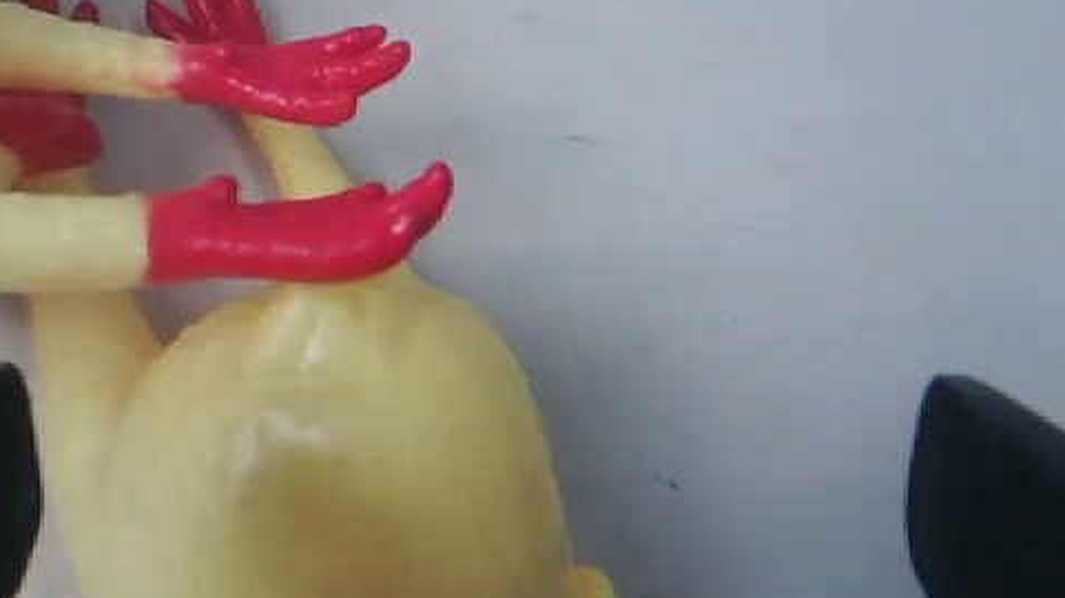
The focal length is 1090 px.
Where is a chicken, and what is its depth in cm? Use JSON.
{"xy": [306, 492], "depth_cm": 16.6}
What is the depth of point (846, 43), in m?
0.37
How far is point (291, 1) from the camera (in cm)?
29.7
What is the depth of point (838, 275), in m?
0.32
